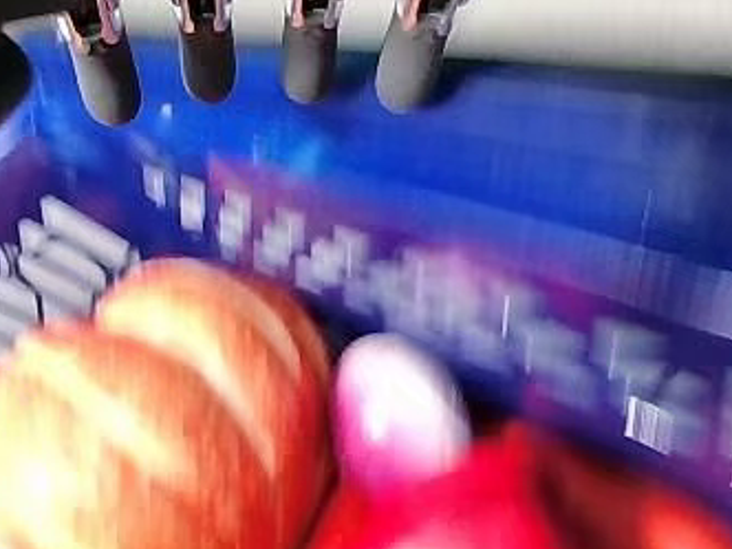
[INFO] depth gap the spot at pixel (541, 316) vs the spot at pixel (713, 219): 2.1 inches
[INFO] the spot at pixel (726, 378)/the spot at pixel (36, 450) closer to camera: The spot at pixel (726, 378)
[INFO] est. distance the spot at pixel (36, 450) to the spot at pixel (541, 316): 6.3 inches
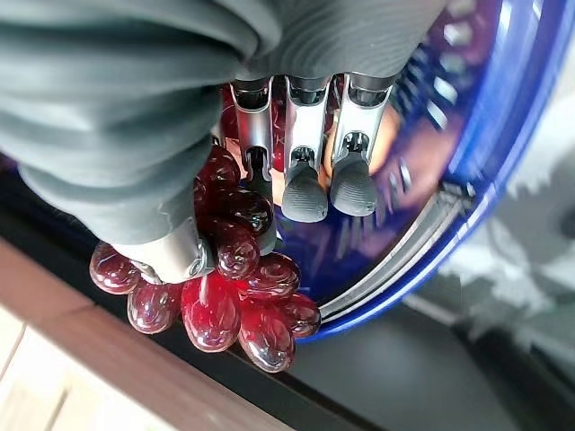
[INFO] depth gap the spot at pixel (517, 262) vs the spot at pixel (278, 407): 12.8 inches
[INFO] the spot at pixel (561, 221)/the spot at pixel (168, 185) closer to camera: The spot at pixel (168, 185)
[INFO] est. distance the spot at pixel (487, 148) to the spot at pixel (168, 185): 6.4 inches
